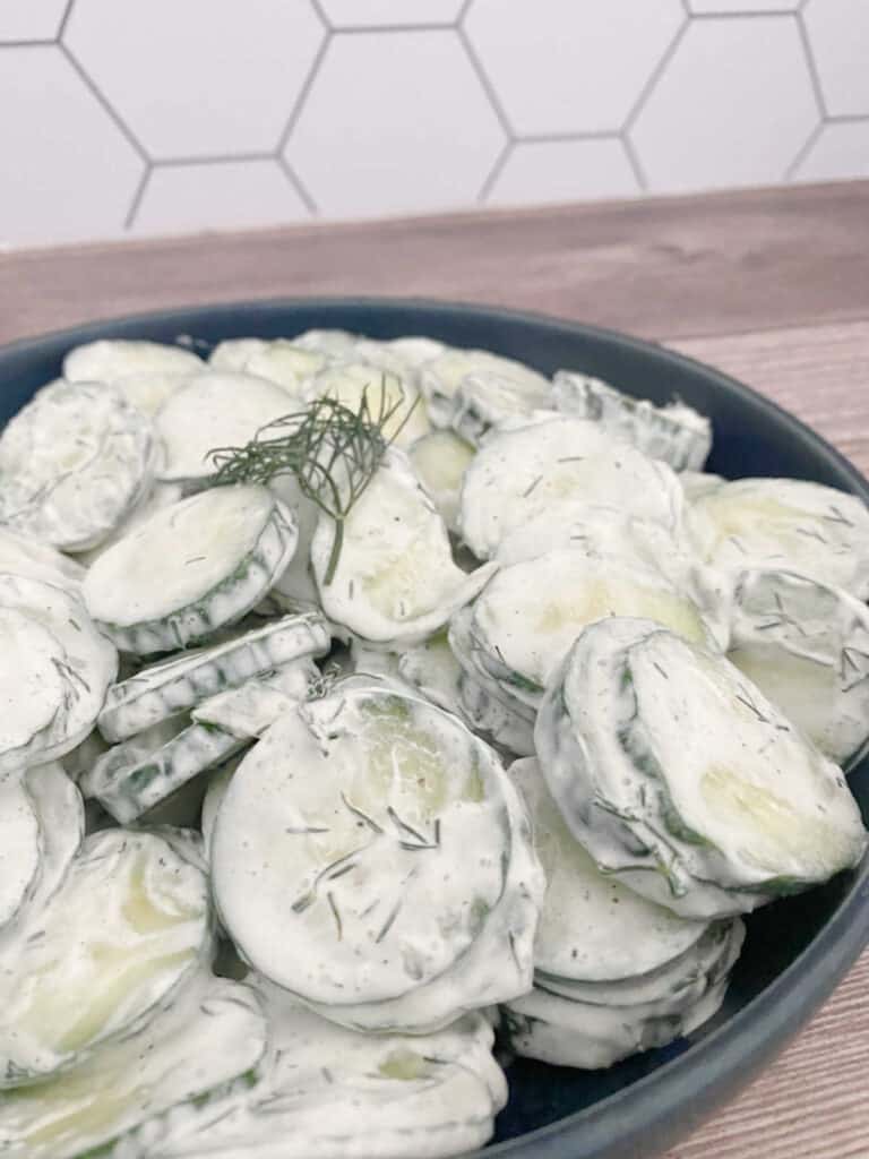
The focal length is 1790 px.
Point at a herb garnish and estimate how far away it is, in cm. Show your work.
Position in the image: (318, 454)
Opposite edges: (213, 482), (413, 411)
Size in pixels = √((413 - 213)² + (482 - 411)²) = 212 px
Physical size ≈ 4.0 cm
Distance from the camera = focal length × physical size / size in pixels = 1790 × 4.0 / 212 = 33.8 cm
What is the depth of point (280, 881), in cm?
28.4
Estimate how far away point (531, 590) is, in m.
0.32
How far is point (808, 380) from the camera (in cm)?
51.2
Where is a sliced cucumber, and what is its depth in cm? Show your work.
Position in the image: (366, 848)
Opposite edges: (327, 1014), (403, 694)
Size in pixels = √((403 - 327)² + (1014 - 694)²) = 329 px
Physical size ≈ 5.2 cm
Distance from the camera = focal length × physical size / size in pixels = 1790 × 5.2 / 329 = 28.3 cm
